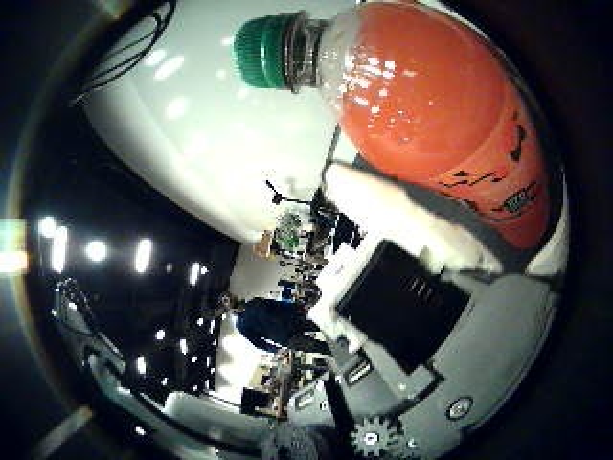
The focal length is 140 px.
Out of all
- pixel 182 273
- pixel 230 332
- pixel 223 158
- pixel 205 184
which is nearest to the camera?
pixel 223 158

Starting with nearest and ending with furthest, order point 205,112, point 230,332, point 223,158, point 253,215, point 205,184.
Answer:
1. point 205,112
2. point 223,158
3. point 205,184
4. point 253,215
5. point 230,332

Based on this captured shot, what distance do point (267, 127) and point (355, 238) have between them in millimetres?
790

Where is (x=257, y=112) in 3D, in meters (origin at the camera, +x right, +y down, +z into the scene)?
(-0.247, -0.604, 0.626)

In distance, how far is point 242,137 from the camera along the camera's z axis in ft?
2.682

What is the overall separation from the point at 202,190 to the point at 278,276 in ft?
18.379

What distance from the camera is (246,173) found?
1227 mm

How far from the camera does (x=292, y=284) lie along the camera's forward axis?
19.129ft

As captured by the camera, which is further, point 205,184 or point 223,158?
point 205,184

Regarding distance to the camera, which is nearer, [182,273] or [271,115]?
[271,115]

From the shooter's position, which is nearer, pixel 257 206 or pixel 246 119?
pixel 246 119

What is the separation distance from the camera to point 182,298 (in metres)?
3.452

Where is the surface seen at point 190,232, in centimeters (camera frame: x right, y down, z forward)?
(-356.0, 16.5, 388.6)

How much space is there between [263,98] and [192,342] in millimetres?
6556

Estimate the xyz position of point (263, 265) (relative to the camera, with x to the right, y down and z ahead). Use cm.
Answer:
(-196.8, 180.0, 675.9)

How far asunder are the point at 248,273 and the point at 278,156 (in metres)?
6.801

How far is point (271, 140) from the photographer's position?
82.1 cm

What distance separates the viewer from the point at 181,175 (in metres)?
1.482

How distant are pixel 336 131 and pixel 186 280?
213.71 inches

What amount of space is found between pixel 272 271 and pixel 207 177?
5.910 metres

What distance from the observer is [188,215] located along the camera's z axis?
3.720m

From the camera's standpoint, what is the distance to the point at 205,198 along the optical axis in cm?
207.2

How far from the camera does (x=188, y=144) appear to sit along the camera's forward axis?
0.917m
